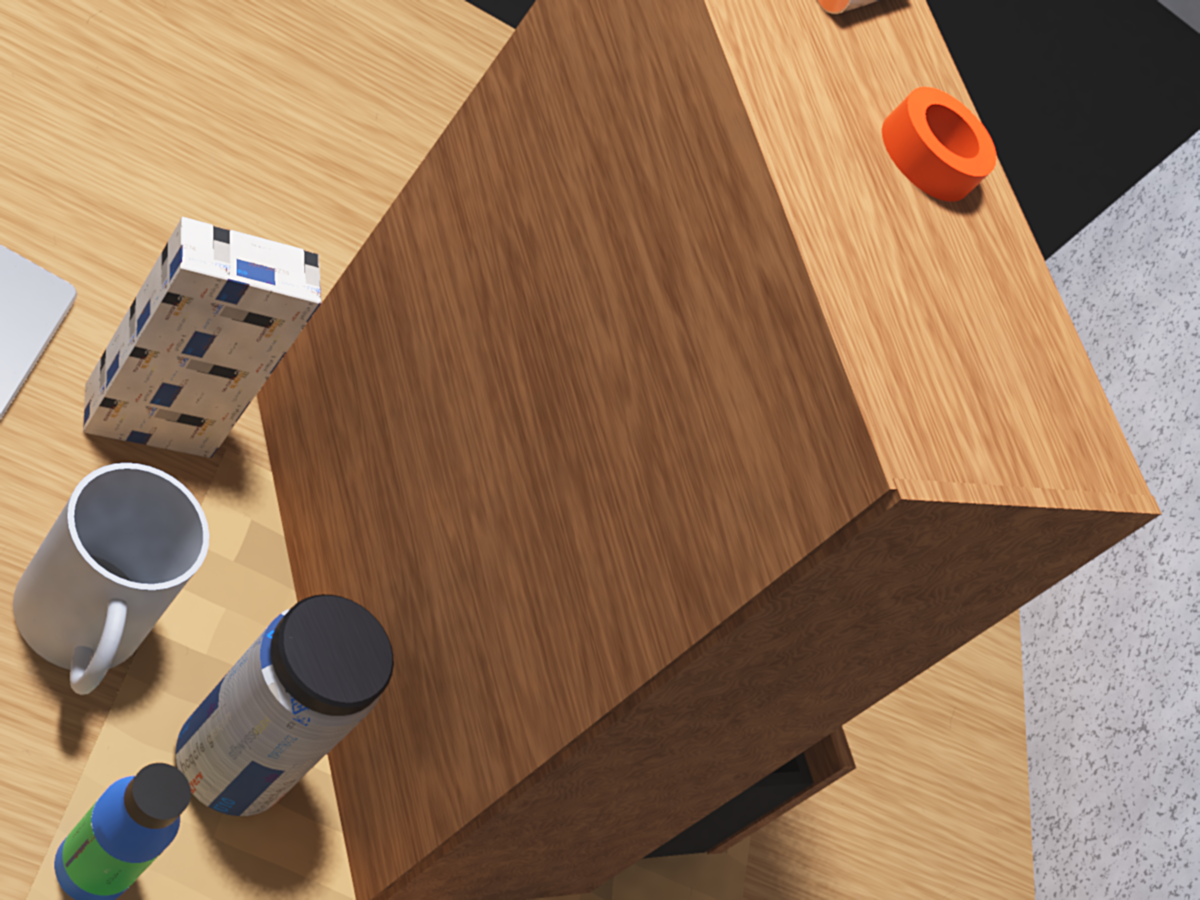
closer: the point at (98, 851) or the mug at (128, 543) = the point at (98, 851)
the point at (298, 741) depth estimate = 91.4 cm
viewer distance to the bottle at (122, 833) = 86.6 cm
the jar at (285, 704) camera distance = 89.5 cm
